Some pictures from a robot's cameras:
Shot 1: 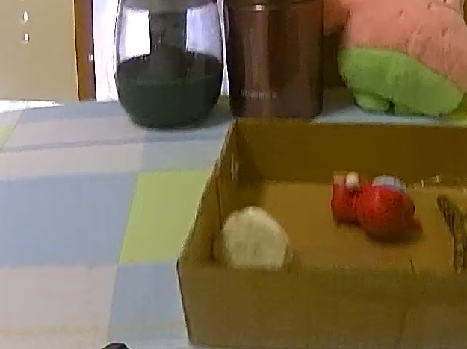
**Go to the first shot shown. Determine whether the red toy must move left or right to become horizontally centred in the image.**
left

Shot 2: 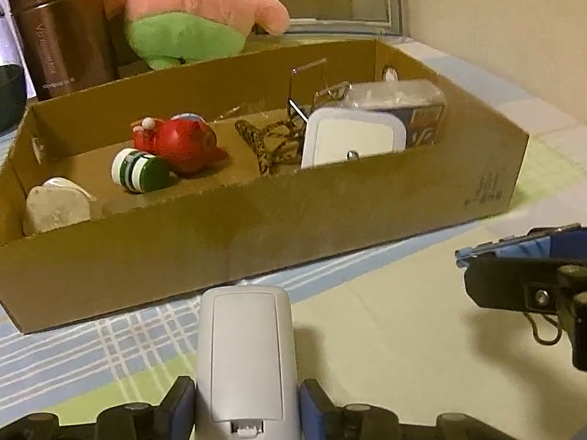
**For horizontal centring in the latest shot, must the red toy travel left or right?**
right

